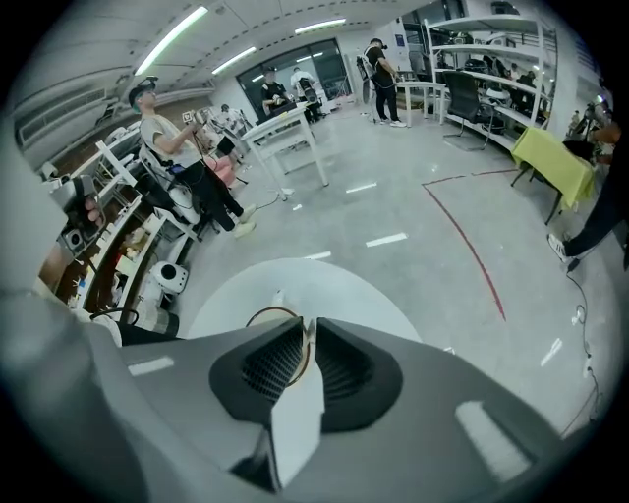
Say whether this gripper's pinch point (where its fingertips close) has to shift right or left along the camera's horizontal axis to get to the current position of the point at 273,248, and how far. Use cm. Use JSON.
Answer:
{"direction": "left", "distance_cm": 33.5}

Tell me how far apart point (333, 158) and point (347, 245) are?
1498mm

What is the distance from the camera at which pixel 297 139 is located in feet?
3.873

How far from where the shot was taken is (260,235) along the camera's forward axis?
149.7 centimetres

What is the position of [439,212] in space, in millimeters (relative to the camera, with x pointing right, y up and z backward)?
(1029, 286, -958)

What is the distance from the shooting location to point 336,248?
1.108m

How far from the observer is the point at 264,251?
1.346m

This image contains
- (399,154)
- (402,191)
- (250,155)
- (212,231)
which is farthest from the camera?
(250,155)

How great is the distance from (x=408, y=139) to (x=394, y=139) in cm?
21.5

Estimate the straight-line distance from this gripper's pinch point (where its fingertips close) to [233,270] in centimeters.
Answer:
147.1

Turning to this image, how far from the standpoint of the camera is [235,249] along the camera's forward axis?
1.527 meters

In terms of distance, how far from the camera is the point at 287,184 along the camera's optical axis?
191.5 centimetres

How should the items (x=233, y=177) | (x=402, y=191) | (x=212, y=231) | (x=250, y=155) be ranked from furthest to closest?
(x=250, y=155), (x=233, y=177), (x=212, y=231), (x=402, y=191)

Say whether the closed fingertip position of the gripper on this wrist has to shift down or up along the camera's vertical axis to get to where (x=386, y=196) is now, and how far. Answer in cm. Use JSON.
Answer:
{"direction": "up", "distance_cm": 51.7}

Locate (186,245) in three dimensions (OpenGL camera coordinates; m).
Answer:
(-2.145, 0.057, -2.120)

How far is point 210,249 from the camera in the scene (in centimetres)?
172.3

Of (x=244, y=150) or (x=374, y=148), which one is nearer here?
(x=374, y=148)

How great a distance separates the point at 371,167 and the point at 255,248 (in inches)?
61.74

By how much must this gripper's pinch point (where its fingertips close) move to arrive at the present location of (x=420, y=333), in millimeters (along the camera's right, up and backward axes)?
(594, -407, -527)

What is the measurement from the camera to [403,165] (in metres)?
1.386

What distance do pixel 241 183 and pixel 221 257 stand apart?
1827 millimetres

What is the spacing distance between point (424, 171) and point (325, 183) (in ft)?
3.541

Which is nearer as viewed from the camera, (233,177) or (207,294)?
(207,294)

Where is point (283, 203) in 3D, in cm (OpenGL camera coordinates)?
(-32.1, 51.8, -167.3)

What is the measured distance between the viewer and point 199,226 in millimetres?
2153

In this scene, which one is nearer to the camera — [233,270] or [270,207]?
[233,270]

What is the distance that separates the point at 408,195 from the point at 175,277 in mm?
2588
